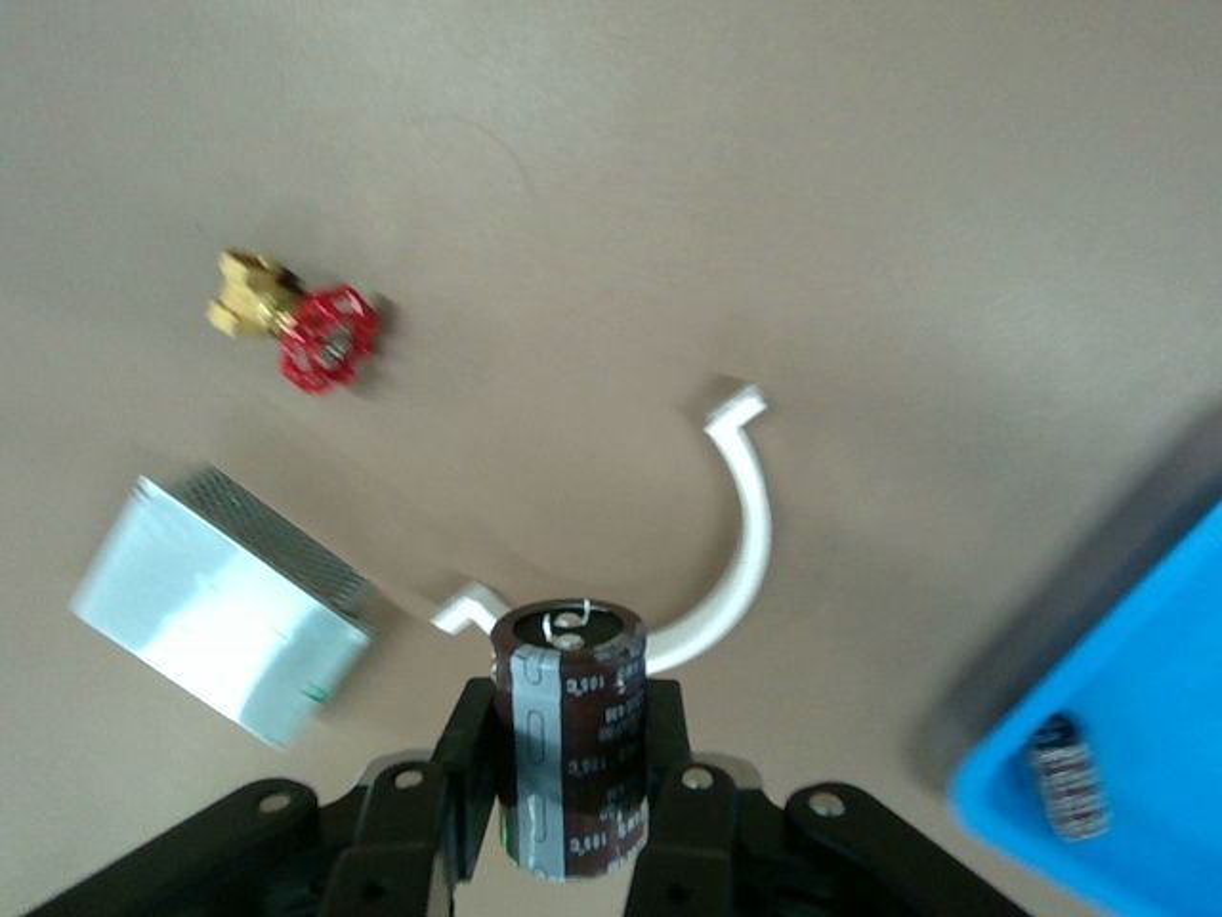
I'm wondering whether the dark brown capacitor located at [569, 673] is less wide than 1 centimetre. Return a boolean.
False
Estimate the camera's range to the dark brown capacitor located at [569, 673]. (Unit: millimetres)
Approximately 126 millimetres
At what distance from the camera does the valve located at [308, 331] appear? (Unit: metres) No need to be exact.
Approximately 0.32 metres
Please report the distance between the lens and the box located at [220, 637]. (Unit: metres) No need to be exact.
Approximately 0.38 metres
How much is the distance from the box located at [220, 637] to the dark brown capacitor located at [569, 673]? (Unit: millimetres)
Approximately 325 millimetres
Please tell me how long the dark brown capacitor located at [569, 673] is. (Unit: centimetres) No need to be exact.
Approximately 5 centimetres
